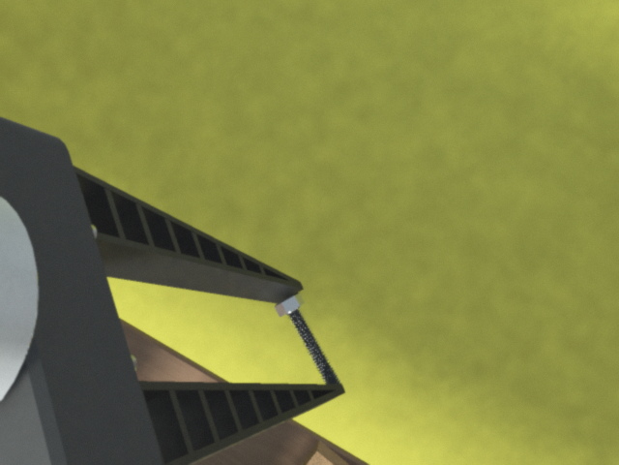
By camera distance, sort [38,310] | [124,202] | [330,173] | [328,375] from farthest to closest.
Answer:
[330,173] > [328,375] > [124,202] > [38,310]

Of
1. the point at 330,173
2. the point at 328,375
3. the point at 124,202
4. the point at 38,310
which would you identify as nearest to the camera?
the point at 38,310

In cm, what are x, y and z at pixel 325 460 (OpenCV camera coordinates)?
(1.1, 16.4, 56.0)

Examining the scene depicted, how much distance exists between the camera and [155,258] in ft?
0.713

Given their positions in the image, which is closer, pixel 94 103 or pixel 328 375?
pixel 328 375

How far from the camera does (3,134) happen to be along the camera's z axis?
0.172 metres

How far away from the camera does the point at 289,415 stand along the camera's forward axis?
233 mm

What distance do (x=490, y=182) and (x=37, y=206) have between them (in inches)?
56.22

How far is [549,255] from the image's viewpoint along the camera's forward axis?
150.6cm

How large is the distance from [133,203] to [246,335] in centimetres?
130.2

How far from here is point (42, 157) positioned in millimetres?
180

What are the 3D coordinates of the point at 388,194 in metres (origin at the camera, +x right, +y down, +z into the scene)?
(0.156, -0.075, 1.536)

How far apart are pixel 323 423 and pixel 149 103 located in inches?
28.55

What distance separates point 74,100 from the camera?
5.219 ft

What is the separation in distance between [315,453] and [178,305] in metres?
0.991

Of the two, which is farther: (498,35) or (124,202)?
(498,35)

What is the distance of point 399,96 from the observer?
61.67 inches

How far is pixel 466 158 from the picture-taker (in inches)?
60.69

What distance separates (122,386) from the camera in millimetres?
163

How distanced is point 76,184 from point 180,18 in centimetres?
150.2

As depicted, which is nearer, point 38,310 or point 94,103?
point 38,310

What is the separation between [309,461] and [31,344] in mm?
439

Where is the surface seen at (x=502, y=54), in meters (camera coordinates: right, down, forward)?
(0.390, -0.358, 1.572)
